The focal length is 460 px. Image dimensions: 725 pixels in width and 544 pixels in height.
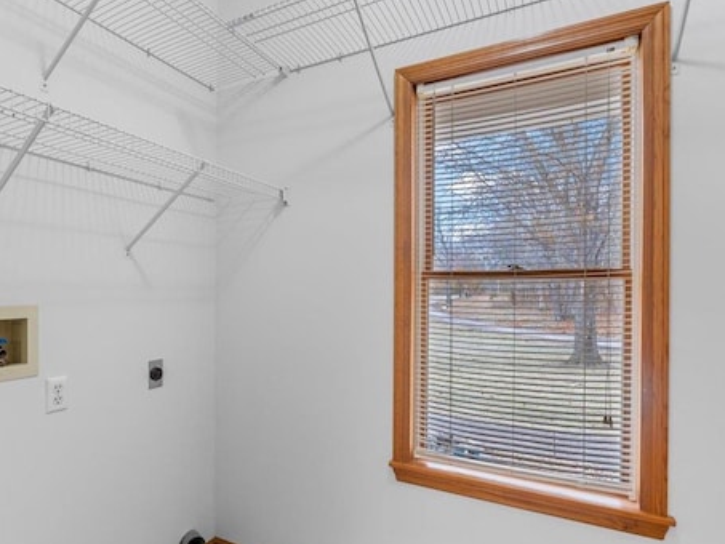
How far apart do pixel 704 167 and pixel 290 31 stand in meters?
1.45

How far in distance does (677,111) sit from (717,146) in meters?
0.14

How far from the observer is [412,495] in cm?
168

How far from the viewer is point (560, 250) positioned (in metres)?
1.56

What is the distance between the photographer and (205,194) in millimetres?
2032

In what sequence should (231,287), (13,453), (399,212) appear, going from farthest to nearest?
1. (231,287)
2. (399,212)
3. (13,453)

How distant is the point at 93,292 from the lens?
1.53m

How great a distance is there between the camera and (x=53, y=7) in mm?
1436

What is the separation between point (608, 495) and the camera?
4.86 ft

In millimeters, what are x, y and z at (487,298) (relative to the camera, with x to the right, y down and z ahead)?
(426, 96, 1653)

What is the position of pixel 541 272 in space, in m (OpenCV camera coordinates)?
(0.58, 0.01, 1.57)

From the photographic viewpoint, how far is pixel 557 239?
157 centimetres

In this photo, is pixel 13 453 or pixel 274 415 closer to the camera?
pixel 13 453

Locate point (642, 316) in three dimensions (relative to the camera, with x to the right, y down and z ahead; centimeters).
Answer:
(82, 14, 145)

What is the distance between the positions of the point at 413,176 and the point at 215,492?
167cm

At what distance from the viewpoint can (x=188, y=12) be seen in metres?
1.90

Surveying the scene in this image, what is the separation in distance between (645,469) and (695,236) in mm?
689

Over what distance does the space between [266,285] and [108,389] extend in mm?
741

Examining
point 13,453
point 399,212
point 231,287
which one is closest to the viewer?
point 13,453

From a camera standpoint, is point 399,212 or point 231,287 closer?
point 399,212

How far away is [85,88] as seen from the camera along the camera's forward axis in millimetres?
1530

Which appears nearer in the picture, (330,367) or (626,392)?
(626,392)

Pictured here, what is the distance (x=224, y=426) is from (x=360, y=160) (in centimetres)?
133
